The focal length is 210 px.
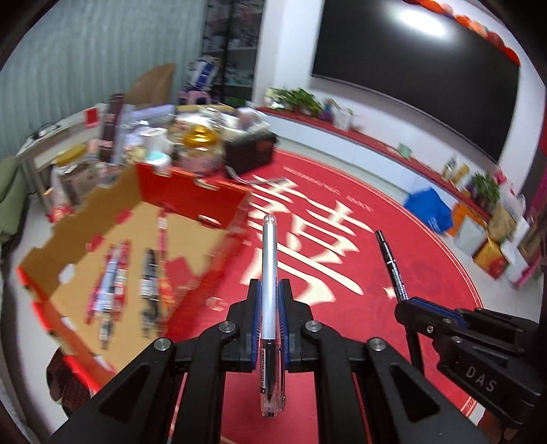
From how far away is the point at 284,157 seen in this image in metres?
0.607

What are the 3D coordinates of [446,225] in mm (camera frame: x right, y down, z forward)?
(1297, -55, 1123)

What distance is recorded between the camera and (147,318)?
0.212 meters

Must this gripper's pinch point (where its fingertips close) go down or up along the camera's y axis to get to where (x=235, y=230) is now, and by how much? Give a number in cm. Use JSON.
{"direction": "up", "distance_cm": 3.8}

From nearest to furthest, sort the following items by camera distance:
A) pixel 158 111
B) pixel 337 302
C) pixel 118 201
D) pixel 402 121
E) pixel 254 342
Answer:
pixel 254 342, pixel 337 302, pixel 118 201, pixel 158 111, pixel 402 121

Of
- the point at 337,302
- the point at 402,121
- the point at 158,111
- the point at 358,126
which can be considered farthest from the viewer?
the point at 358,126

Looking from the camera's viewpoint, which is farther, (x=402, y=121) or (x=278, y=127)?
(x=278, y=127)

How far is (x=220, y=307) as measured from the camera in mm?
249

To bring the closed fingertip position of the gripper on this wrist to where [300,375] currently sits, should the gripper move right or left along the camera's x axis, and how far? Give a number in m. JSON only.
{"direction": "right", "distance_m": 0.036}

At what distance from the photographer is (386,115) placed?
4.664 feet

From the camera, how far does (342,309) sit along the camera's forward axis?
266 millimetres

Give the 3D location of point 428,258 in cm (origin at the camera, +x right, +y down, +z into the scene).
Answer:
(35.5, 5.5, 36.4)

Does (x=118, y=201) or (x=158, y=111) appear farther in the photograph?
(x=158, y=111)

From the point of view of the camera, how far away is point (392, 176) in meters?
1.445

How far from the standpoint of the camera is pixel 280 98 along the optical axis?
69.84 inches

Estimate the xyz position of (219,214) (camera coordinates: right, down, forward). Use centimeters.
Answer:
(-7.7, -3.1, 32.8)

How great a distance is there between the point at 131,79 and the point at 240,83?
3.976 feet

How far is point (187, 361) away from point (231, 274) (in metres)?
0.226

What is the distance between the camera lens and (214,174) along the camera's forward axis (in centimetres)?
48.1

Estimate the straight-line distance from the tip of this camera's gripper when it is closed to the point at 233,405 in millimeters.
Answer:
154

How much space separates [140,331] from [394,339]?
339mm

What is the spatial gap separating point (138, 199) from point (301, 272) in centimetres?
34.1

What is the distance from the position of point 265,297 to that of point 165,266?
198 millimetres

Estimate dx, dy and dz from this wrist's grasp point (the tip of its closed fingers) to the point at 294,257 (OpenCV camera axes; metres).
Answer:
(0.041, 0.002, 0.197)

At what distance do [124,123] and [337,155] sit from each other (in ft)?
5.470

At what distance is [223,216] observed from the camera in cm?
32.8
